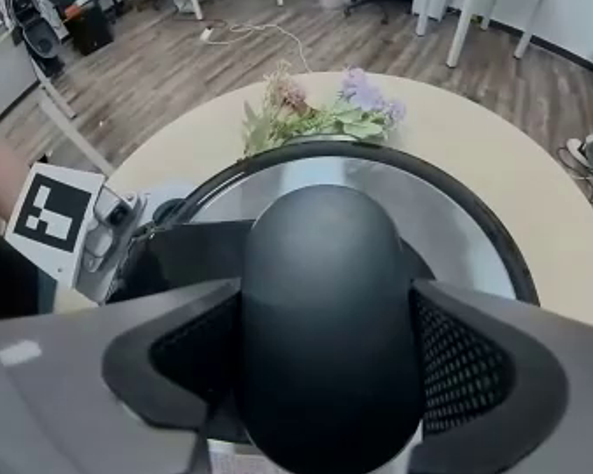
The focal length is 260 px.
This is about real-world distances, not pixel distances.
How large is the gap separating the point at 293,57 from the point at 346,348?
214.6 centimetres

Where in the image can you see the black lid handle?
(211, 250)

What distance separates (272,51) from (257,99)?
1.715 m

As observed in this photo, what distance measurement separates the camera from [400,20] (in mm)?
1767

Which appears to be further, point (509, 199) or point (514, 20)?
point (514, 20)

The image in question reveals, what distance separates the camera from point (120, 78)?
1962 millimetres

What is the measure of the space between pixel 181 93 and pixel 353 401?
2153mm

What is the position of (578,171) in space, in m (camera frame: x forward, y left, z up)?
(1.049, -1.676, 0.266)

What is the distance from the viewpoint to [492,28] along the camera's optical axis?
1.582 m

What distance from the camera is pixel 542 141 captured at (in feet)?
3.792

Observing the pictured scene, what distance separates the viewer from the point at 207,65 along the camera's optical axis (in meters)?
1.818

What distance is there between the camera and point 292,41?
5.920ft

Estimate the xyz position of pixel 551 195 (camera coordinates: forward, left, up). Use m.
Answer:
(0.358, -0.464, 0.043)

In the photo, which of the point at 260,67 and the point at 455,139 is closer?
the point at 455,139

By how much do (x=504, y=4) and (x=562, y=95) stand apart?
1.064 metres

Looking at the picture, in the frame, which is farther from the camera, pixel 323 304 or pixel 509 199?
pixel 509 199

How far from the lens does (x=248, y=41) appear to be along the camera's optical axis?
1894 mm

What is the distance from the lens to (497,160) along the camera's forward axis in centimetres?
40.3
